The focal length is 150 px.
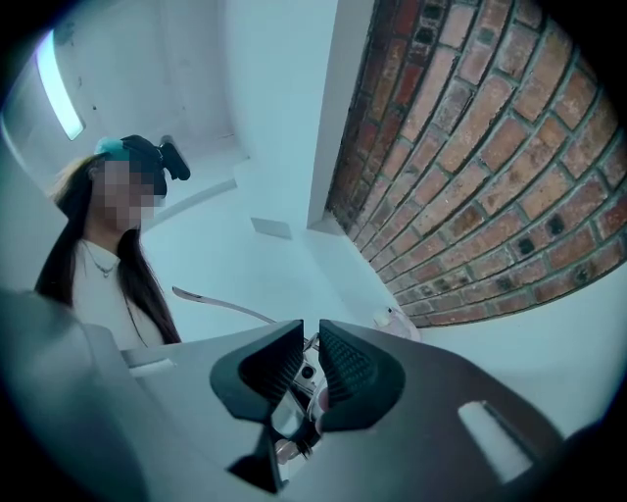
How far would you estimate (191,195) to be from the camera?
0.836m

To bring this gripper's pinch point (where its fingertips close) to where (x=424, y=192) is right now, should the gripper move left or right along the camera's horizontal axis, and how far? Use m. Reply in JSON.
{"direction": "right", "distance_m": 0.289}

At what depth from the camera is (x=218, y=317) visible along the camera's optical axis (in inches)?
22.93

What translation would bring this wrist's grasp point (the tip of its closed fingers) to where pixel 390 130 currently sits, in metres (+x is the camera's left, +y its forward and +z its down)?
(-0.209, 0.199, -0.365)

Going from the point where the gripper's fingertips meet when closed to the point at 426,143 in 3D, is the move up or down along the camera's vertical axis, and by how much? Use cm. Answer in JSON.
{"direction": "up", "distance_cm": 29.4}

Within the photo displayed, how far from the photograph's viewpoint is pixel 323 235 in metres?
0.726

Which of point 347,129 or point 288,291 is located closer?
point 347,129

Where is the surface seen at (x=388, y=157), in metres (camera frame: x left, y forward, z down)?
(-0.210, 0.355, -0.258)

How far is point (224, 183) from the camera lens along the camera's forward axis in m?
0.932

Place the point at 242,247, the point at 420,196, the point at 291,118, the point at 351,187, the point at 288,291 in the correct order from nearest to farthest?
the point at 420,196
the point at 291,118
the point at 351,187
the point at 288,291
the point at 242,247

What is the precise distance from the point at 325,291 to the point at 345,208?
392 millimetres

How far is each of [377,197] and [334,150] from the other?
0.689 ft

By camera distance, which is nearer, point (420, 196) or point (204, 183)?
point (420, 196)

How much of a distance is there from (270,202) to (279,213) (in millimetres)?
106

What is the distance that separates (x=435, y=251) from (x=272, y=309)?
654 mm

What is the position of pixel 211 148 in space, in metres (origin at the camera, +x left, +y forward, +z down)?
(1.110, 1.221, -1.076)

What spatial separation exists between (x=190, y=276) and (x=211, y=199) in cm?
56.4

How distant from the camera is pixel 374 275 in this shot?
2.117ft

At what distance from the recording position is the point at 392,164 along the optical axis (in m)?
0.356

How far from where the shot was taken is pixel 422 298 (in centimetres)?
44.4

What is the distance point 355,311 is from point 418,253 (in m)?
0.340

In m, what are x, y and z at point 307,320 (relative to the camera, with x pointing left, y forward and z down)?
(0.031, 0.617, 0.318)

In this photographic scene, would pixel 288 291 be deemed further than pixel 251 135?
No

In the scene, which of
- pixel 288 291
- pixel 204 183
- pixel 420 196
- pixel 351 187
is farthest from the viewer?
pixel 204 183

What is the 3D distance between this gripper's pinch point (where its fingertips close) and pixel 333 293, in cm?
54.5

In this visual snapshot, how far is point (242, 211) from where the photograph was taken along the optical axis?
86.2 centimetres

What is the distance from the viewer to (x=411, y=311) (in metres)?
0.516
